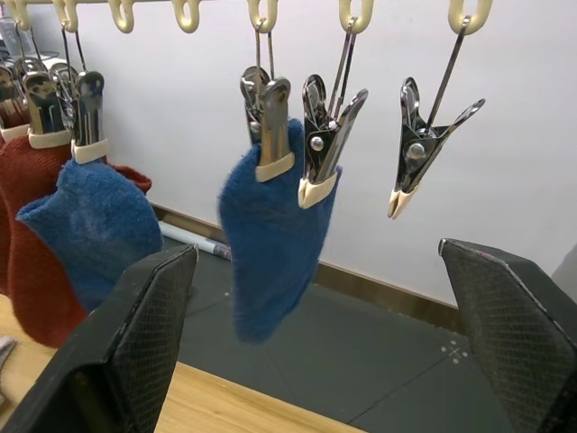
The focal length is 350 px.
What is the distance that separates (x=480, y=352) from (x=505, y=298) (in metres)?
0.02

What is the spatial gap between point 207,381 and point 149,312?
0.28 meters

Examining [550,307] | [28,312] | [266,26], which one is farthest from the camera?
[28,312]

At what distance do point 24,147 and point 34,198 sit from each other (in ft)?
0.11

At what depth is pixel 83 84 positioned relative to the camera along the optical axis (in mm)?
197

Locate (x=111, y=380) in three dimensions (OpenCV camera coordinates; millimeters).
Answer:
(-31, 28, 59)

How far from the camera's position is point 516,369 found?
0.232 feet

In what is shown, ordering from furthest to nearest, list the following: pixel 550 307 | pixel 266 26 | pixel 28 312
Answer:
pixel 28 312 > pixel 266 26 > pixel 550 307

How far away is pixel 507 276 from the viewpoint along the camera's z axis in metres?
0.07

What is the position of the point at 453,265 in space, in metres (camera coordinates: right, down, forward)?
(0.046, 0.014, 0.098)

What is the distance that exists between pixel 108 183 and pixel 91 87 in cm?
5.7

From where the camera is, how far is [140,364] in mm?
67

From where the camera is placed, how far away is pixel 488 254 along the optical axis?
0.273ft

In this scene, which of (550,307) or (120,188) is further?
(120,188)

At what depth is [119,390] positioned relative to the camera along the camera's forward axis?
61 mm

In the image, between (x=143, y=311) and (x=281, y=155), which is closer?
(x=143, y=311)

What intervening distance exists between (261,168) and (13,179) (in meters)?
0.16

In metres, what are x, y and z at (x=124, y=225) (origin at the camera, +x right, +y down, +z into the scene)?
(-0.106, 0.008, 0.224)

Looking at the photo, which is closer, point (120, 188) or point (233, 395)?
point (120, 188)

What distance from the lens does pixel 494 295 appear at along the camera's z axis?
7.8 cm

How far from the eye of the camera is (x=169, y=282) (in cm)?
8.2

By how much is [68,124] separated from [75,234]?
0.07m

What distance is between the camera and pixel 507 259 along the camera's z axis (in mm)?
78
